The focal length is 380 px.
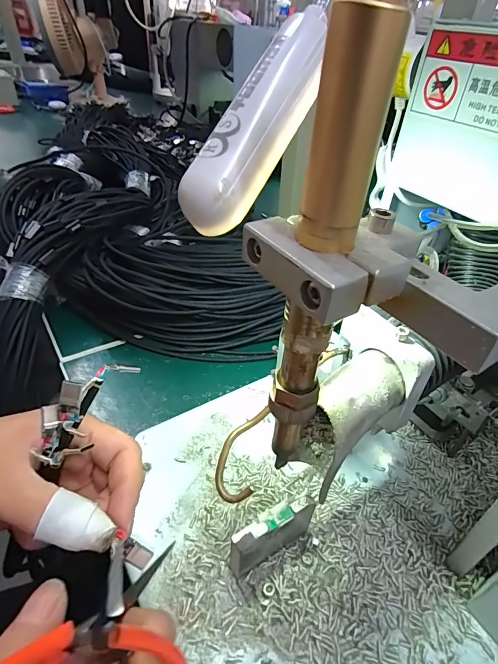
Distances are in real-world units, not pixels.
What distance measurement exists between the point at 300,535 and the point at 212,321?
218 millimetres

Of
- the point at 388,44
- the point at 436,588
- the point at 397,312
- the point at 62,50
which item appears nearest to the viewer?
the point at 388,44

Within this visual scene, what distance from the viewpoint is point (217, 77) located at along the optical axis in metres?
1.162

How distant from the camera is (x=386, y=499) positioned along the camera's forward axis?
259mm

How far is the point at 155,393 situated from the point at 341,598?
0.684ft

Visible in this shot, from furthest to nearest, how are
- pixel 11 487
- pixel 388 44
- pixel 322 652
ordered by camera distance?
pixel 322 652
pixel 11 487
pixel 388 44

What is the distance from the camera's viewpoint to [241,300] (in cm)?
39.5

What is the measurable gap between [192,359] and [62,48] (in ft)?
4.812

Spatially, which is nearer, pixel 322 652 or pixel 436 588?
pixel 322 652

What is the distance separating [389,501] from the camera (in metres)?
0.257

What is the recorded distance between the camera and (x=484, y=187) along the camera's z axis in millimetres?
228

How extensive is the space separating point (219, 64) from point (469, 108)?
114.0 cm

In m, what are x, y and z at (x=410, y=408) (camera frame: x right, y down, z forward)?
(0.082, 0.038, 0.182)

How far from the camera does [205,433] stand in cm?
29.6

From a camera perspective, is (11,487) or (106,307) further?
(106,307)

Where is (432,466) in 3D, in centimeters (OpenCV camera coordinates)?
(14.1, 10.3, 27.8)

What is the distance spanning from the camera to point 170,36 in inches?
51.81

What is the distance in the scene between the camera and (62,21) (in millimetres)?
1290

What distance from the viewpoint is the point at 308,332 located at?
119mm

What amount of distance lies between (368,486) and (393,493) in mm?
18

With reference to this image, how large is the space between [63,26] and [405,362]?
164.3 centimetres

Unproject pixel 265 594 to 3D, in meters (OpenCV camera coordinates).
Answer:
(0.011, 0.142, 0.211)

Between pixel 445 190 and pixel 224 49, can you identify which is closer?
pixel 445 190
